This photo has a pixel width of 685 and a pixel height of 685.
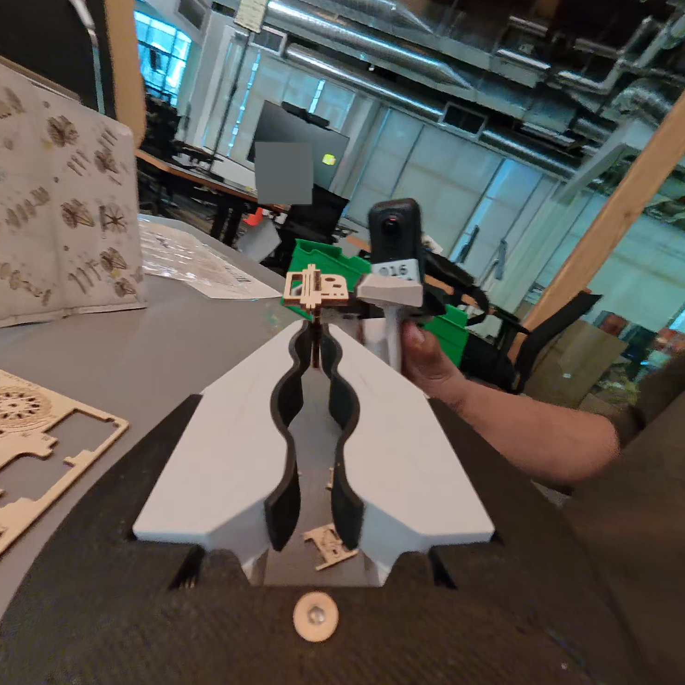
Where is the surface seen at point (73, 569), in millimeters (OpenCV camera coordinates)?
(-43, 36, 55)

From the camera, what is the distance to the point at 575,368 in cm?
412.7

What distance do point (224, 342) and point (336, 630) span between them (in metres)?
0.36

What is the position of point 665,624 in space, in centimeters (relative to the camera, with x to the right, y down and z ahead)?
(15.2, 13.4, 17.8)

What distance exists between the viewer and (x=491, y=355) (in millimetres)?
2171

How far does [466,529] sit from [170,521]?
0.05 metres

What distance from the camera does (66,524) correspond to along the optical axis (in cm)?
6.1

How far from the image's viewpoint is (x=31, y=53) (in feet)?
0.90

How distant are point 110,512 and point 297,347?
6.7cm

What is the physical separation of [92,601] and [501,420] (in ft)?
1.16

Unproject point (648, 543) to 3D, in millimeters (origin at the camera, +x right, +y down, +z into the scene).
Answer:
(170, 114, 213)

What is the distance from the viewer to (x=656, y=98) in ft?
10.37

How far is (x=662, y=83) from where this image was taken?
10.599ft

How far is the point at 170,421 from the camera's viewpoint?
0.277 ft

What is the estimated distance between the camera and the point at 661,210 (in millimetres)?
5160

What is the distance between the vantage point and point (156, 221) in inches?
27.92

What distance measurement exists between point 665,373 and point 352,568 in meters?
0.32
